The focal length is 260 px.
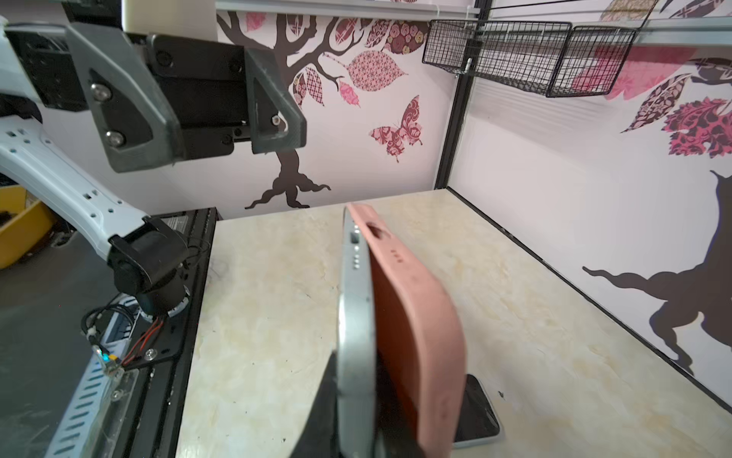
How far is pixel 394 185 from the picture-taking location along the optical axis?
87.3 cm

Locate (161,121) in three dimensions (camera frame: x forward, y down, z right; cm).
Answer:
(10.2, -3.5, -7.7)

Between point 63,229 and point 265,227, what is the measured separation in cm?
45.2

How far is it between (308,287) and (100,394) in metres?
0.305

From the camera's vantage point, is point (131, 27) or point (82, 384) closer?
point (131, 27)

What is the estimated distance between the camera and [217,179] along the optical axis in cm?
68.1

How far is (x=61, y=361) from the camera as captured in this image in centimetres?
36.3

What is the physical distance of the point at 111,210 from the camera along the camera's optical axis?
350 mm

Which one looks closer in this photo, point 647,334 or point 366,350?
point 366,350

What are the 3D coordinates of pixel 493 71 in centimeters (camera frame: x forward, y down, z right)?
(66.4, -35.4, 35.8)

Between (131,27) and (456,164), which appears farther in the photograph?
(456,164)

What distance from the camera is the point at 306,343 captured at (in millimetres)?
405

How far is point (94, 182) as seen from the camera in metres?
0.353

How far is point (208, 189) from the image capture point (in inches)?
26.99

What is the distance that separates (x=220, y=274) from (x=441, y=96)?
2.421 ft

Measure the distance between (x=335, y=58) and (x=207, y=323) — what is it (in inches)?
23.59

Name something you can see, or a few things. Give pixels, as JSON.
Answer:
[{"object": "pink case", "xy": [416, 317]}]

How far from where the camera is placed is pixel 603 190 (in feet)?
1.644
